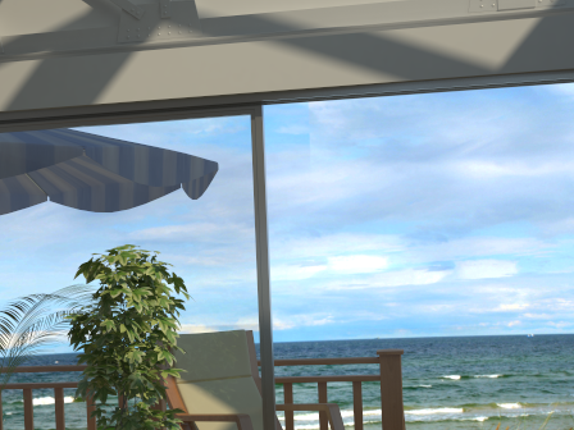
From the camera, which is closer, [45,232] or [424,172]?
[45,232]

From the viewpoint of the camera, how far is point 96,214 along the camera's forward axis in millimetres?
4734

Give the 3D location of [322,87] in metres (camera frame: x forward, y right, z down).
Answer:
(4.53, 0.13, -0.50)

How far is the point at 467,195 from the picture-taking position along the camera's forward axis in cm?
1105

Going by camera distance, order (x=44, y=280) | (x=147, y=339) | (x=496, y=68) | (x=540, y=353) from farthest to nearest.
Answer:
(x=540, y=353) > (x=44, y=280) > (x=496, y=68) > (x=147, y=339)

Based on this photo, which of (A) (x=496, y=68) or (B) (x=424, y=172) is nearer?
(A) (x=496, y=68)

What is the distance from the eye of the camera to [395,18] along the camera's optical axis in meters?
4.55

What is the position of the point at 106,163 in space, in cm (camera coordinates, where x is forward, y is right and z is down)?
(474, -75, -22)

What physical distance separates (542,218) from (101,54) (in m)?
7.06

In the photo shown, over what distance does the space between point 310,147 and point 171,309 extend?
6.91 metres

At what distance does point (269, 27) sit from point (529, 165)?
6.79 m

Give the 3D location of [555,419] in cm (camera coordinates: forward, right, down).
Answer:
(1081, 252, 193)

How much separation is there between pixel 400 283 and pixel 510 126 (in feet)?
5.92

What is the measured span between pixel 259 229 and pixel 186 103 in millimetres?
592

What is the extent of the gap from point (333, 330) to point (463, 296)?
50.1 inches

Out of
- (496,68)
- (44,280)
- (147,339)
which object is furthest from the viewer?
(44,280)

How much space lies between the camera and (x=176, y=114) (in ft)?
15.4

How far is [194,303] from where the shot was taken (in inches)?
184

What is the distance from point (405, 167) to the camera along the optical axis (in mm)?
11114

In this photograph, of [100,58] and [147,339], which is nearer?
[147,339]

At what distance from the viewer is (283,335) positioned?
36.1ft

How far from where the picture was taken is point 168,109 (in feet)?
15.4

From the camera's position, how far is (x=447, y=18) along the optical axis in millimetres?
4495
